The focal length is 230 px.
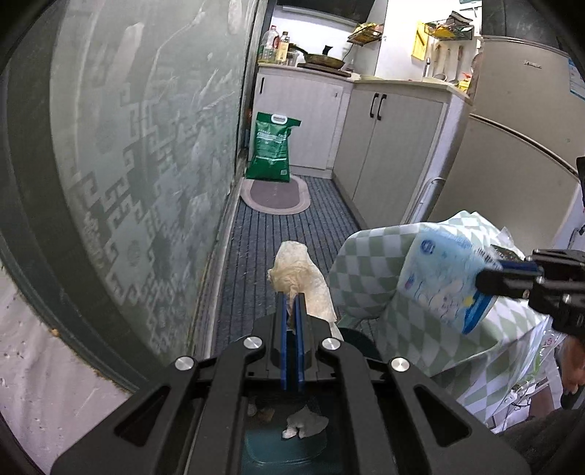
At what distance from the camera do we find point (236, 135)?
84.8cm

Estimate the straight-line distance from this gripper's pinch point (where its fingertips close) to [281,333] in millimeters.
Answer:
44

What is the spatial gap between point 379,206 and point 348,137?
0.585 metres

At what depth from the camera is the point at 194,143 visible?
338mm

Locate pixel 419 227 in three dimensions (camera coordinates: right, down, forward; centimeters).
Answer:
(15.6, -1.7, 24.0)

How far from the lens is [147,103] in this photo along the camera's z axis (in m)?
0.155

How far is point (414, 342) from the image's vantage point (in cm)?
23.4

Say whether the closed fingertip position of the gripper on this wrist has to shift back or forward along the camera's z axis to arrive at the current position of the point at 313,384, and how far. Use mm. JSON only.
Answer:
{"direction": "back", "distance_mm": 65}

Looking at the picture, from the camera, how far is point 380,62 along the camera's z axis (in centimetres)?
99.6

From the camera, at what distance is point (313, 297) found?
135 mm

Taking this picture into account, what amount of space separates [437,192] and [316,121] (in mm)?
936

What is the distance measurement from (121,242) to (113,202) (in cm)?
3.8

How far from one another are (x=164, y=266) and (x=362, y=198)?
3.156ft

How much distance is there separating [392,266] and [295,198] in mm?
986

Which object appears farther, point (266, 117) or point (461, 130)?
point (266, 117)

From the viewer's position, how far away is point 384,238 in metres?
0.288

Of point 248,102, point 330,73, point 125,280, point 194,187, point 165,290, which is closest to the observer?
point 125,280

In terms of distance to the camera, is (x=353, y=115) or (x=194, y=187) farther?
(x=353, y=115)

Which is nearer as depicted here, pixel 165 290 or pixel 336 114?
pixel 165 290

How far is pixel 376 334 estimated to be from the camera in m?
0.332

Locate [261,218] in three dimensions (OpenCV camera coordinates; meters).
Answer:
(-0.132, -0.108, 1.012)

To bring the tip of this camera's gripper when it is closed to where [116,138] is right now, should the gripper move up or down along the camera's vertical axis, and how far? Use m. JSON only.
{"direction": "up", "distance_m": 0.118}

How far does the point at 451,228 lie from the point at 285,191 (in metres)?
1.075

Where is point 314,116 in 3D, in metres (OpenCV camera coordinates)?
(0.150, -0.786, 1.241)

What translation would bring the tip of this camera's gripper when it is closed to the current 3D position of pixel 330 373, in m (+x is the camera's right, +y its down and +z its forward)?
(0.014, 0.011, -0.063)

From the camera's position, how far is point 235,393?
0.055m

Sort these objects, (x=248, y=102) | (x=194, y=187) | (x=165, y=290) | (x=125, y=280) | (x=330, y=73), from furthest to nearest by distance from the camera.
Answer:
(x=248, y=102) > (x=330, y=73) > (x=194, y=187) > (x=165, y=290) > (x=125, y=280)
